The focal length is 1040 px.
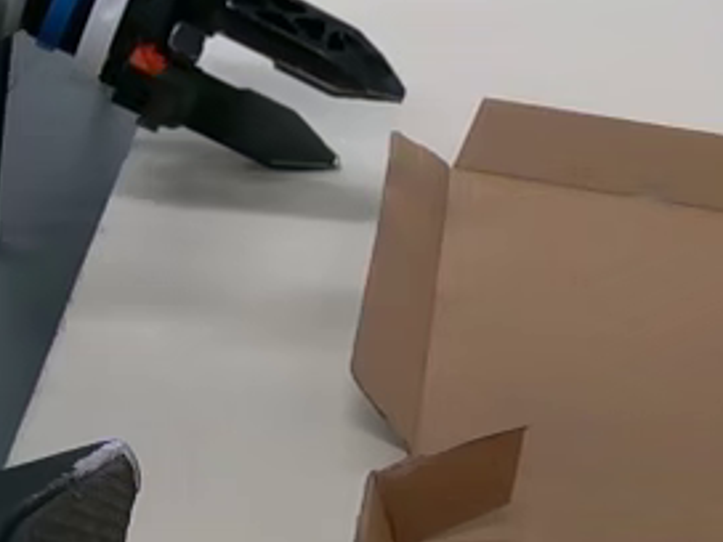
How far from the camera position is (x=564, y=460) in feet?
1.158

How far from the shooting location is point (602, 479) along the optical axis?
0.348m

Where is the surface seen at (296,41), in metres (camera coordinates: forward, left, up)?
(0.411, 0.024, 0.087)

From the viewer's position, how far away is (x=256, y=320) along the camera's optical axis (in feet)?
1.291

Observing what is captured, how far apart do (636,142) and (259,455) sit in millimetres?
247

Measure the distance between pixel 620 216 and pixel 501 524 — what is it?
0.187m

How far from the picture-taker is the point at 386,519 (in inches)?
11.93

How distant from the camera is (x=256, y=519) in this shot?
0.324m

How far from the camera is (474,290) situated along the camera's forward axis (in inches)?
16.48

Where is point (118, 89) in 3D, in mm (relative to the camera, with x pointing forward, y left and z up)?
(407, 91, 68)

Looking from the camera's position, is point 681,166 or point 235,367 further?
point 681,166

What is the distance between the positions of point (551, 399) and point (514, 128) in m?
0.160

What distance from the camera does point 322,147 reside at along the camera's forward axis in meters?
0.467

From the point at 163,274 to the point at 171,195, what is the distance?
0.052 meters

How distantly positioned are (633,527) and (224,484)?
5.32 inches

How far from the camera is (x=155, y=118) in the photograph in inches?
16.44

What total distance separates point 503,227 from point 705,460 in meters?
0.141

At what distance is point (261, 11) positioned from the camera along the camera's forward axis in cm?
41.2

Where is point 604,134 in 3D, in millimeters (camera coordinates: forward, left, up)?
(488, -113, 63)
